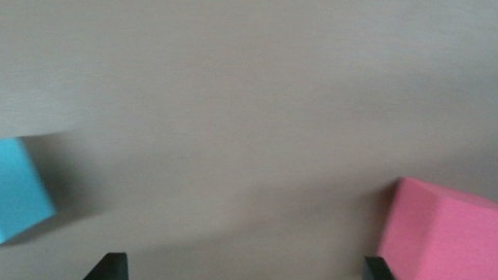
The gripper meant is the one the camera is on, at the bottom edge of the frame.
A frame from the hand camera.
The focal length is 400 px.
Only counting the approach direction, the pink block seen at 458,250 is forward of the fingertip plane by 59 mm.
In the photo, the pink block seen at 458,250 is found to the right of the gripper.
